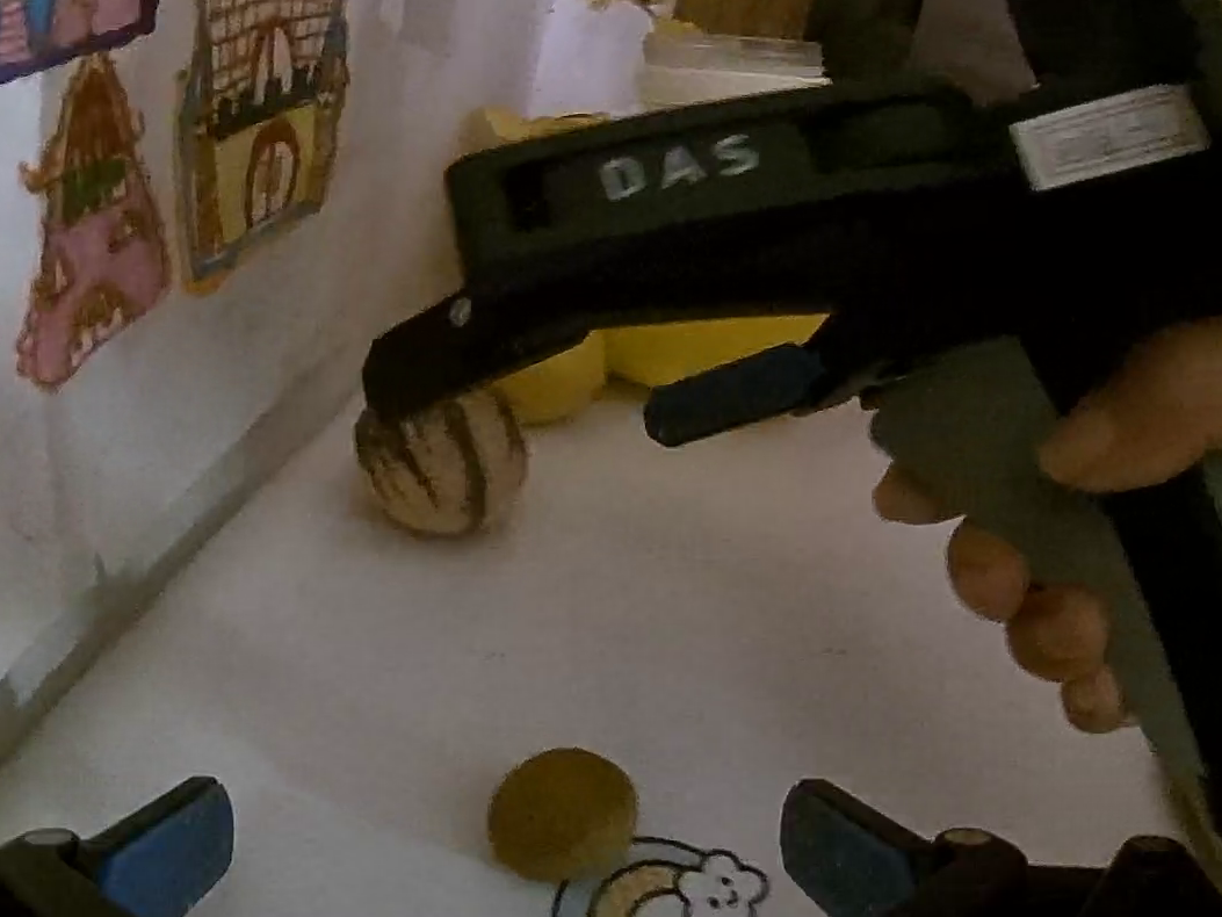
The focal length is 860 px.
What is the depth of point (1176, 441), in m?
0.10
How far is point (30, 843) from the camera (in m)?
0.09
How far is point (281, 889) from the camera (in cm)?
15.5
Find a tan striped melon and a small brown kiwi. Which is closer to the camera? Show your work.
Tan striped melon: pixel (443, 471), depth ≈ 23.4 cm
Small brown kiwi: pixel (559, 817), depth ≈ 16.4 cm
Comparison: 16.4 < 23.4
Answer: small brown kiwi
